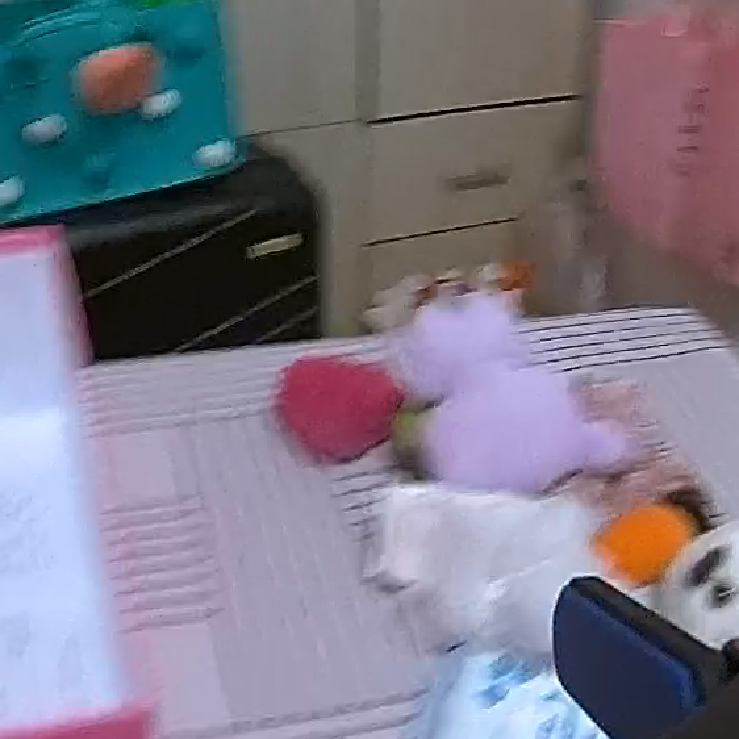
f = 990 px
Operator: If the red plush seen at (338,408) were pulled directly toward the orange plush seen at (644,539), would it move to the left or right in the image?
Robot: right
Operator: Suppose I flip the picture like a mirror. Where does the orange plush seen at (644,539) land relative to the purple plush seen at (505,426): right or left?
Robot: left
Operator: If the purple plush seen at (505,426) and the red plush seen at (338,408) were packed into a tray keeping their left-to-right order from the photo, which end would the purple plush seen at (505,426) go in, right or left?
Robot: right
